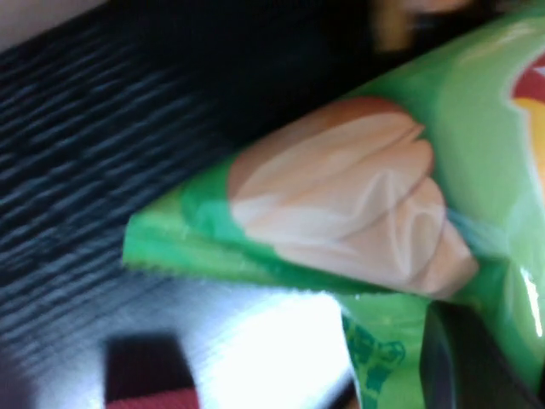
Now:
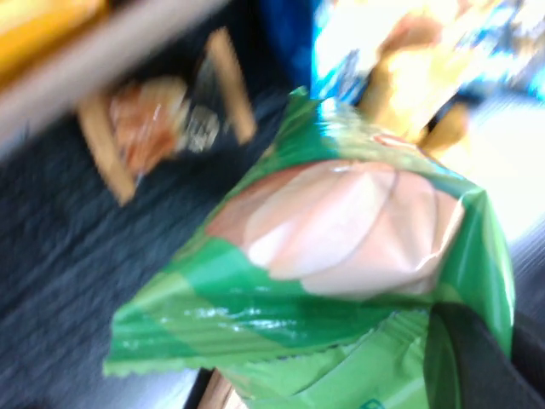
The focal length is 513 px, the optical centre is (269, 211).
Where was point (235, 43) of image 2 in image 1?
out of view
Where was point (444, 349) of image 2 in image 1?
on the gripper
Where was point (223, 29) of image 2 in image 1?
out of view
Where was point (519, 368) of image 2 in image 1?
on the gripper
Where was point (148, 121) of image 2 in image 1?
out of view
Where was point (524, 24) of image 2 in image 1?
out of view
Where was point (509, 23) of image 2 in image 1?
out of view
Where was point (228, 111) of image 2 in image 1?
out of view
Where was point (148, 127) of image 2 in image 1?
out of view
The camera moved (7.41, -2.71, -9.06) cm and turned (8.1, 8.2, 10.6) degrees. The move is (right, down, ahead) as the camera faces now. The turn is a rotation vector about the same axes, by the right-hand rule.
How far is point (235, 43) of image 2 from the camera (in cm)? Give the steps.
Match in image 1: out of view, so can't triangulate
Estimated depth: about 30.3 cm
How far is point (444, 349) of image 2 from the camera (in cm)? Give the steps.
Match in image 1: it moves with the camera, so can't triangulate
Estimated depth: about 10.1 cm
